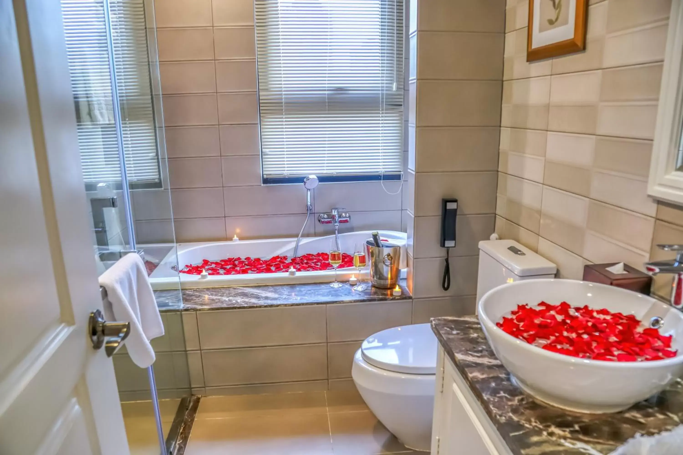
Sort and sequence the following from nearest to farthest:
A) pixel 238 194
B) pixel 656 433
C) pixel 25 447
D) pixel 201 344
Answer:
pixel 25 447 → pixel 656 433 → pixel 201 344 → pixel 238 194

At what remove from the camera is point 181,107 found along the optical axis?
295cm

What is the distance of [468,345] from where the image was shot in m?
1.19

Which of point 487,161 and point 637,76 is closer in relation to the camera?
point 637,76

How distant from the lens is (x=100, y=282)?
4.36ft

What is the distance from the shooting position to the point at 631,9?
51.7 inches

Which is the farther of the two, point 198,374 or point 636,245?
point 198,374

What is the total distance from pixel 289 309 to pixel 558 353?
1.54 metres

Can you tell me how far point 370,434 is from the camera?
210 cm

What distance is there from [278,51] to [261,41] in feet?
0.39

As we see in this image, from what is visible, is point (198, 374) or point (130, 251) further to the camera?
point (198, 374)

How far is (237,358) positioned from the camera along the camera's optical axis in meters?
2.30

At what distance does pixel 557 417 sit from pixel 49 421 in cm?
92

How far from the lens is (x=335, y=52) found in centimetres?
306

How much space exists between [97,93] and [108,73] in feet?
0.38

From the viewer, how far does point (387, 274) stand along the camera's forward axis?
2420mm

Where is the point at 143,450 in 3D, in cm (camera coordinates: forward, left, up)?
(170, 73, -82)

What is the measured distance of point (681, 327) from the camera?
0.96 metres

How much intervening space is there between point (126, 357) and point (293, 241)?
1704mm

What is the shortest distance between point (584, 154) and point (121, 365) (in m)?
1.70

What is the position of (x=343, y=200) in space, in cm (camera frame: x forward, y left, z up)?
(323, -1, 19)

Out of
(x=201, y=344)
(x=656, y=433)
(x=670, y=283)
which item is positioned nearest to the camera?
(x=656, y=433)

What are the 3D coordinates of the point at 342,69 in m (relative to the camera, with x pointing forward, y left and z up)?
(3.09, -0.01, 1.06)
